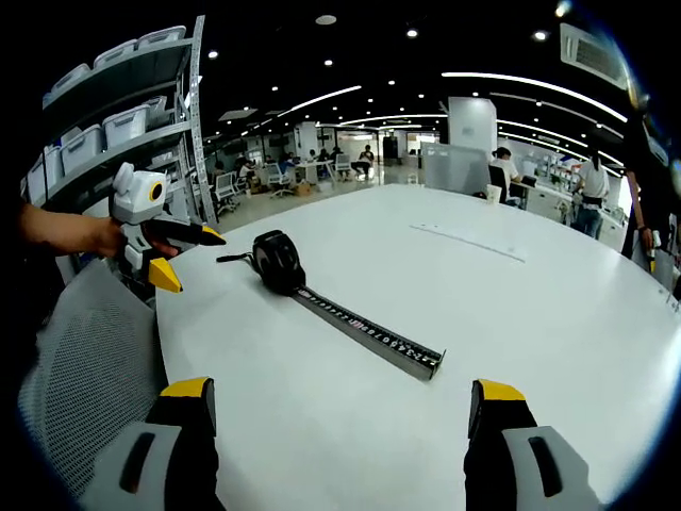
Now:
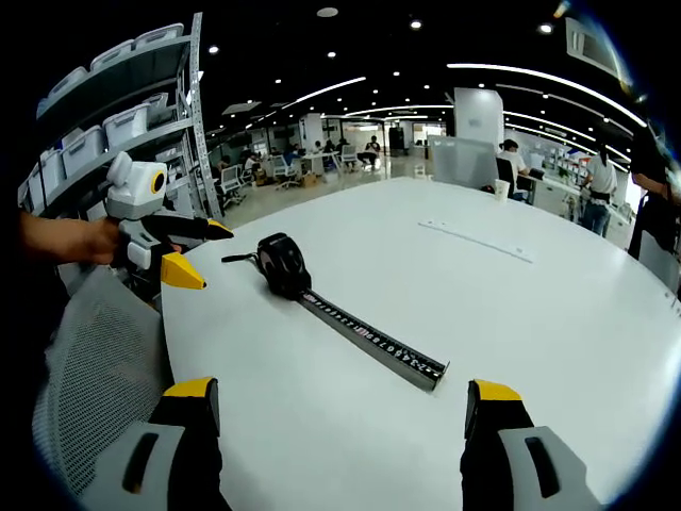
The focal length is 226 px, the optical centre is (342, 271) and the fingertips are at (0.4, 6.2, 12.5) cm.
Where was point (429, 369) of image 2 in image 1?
[426, 359]
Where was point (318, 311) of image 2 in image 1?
[313, 306]
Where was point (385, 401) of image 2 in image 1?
[381, 391]
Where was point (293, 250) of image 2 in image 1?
[288, 246]
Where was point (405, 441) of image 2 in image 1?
[403, 431]
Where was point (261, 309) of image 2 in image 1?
[255, 305]
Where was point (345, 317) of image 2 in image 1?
[339, 311]
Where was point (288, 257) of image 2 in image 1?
[284, 252]
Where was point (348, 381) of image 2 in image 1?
[343, 372]
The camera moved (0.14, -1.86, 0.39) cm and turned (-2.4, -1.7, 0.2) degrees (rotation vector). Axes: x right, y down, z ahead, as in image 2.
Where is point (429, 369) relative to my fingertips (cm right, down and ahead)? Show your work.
Match in image 1: (426, 359)
Lens distortion: too large to triangulate
Depth ≈ 18.9 cm
Right of the camera ≈ 8.3 cm
Down from the camera ≈ 9.4 cm
Offset = (right, down, depth) - fingertips = (8.3, 9.4, 18.9) - (0.4, 6.2, 12.5) = (7.9, 3.2, 6.4) cm
Between the fingers? no
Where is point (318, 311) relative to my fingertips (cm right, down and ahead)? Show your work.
Match in image 1: (313, 306)
Lens distortion: small
Corrected for the turn = (313, 306) rotated by (2.4, 1.7, -0.2) degrees = (320, 296)
Disparity in y = 296 - 311 = -15 px
Pixels from centre = 296 - 271 = 25 px
Depth = (focal length * move down - pixels from centre * move ahead) / disparity = (226 * (-1.86) - 25 * 0.39) / (-15) = (-420.36 - 9.75) / (-15) = -430.11 / (-15) = 28.7 cm
Right of the camera = (x - centre x) * depth / focal length = (318 - 342) * 28.7 / 226 = -3.0 cm
Down from the camera = (y - centre y) * depth / focal length = (311 - 271) * 28.7 / 226 = 5.1 cm
Offset = (right, down, depth) - fingertips = (-3.0, 5.1, 28.7) - (0.4, 6.2, 12.5) = (-3.4, -1.1, 16.2) cm
Between the fingers? no
